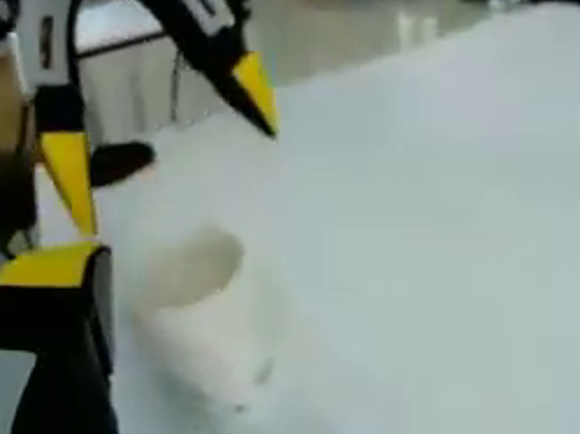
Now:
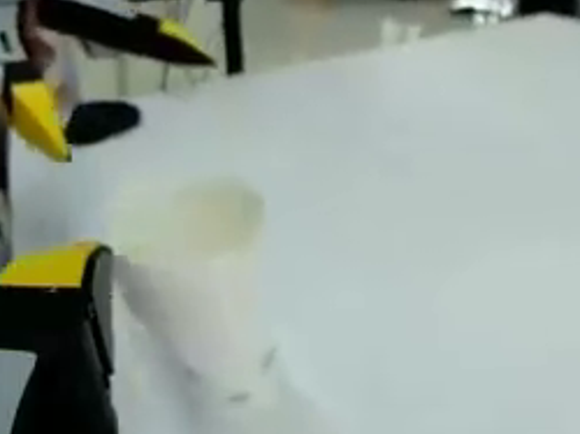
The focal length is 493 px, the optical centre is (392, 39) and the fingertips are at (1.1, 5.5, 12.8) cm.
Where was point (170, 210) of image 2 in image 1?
[170, 261]
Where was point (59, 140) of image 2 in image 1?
[83, 185]
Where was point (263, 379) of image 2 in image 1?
[261, 391]
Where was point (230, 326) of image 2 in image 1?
[224, 351]
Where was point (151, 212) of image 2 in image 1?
[162, 256]
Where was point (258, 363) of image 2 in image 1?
[253, 379]
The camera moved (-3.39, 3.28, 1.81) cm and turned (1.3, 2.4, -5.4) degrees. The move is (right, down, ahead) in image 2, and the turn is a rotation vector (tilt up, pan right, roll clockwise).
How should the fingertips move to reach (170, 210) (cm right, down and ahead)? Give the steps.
Match in image 1: (170, 261)
Lens distortion: too large to triangulate
Depth ≈ 18.0 cm
Right of the camera ≈ -9.2 cm
Down from the camera ≈ 7.1 cm
Offset = (right, down, depth) − fingertips = (-9.2, 7.1, 18.0) − (1.1, 5.5, 12.8) = (-10.3, 1.6, 5.2) cm
Between the fingers? no
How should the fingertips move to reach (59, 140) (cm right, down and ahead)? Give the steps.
Match in image 1: (83, 185)
Lens distortion: too large to triangulate
Depth ≈ 20.0 cm
Right of the camera ≈ -16.6 cm
Down from the camera ≈ 5.0 cm
Offset = (right, down, depth) − fingertips = (-16.6, 5.0, 20.0) − (1.1, 5.5, 12.8) = (-17.7, -0.5, 7.2) cm
Between the fingers? no
